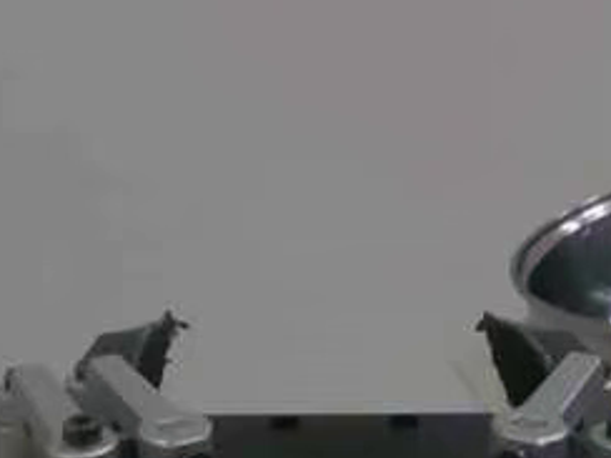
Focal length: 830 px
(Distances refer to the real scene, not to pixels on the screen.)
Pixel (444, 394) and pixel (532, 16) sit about 31 cm from each other.
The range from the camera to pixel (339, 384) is 68 cm.
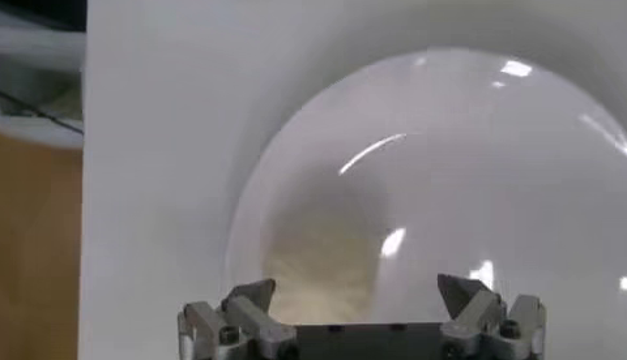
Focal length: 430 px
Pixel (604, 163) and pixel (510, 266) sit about 10 cm from each other.
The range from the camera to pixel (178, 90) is 33 cm.
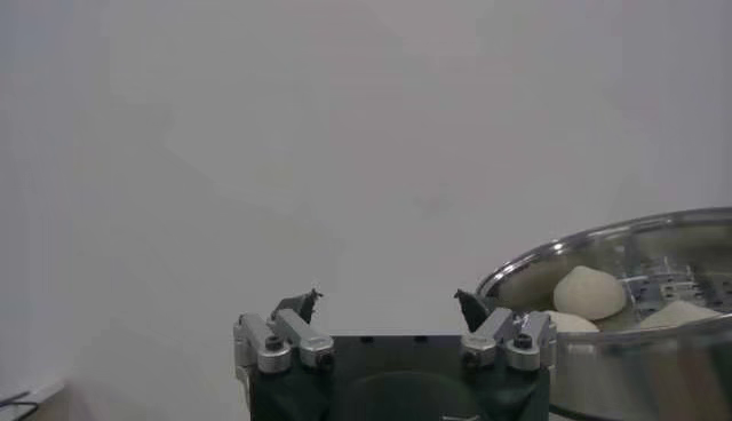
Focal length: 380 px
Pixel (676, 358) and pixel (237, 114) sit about 62 cm from each other.
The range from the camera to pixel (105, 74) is 60 cm.
